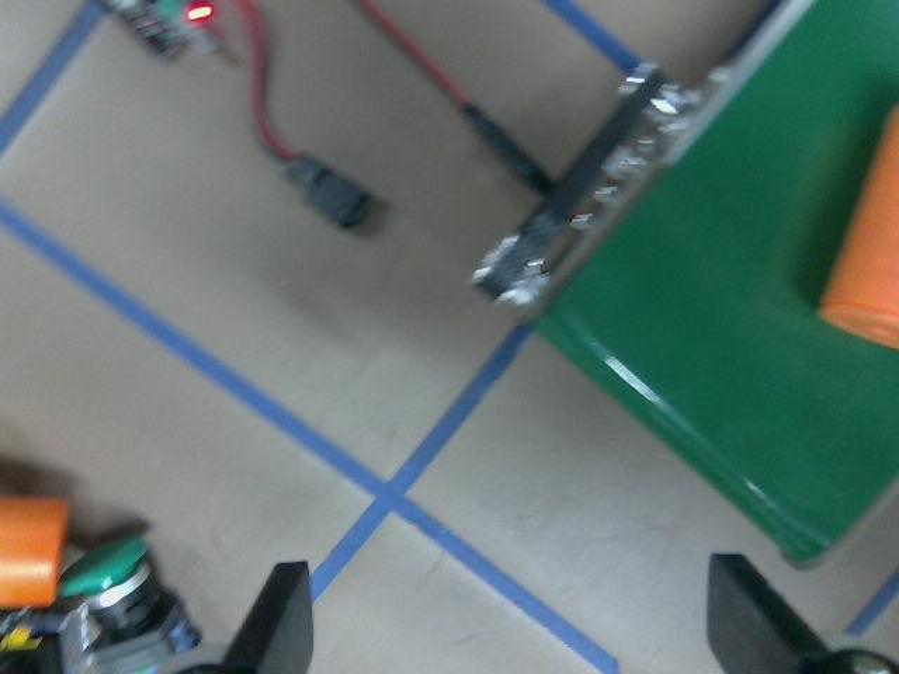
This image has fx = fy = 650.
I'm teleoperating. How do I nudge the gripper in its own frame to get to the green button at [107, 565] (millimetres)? 166 millimetres left / 56 millimetres down / 119 millimetres forward.
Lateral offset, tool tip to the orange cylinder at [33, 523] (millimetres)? 191 millimetres left.
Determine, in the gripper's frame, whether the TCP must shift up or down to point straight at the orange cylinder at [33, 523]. Down.
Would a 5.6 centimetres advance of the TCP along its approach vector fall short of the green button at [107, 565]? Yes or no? Yes.
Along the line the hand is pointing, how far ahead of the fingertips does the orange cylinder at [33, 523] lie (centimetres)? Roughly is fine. 11 centimetres.
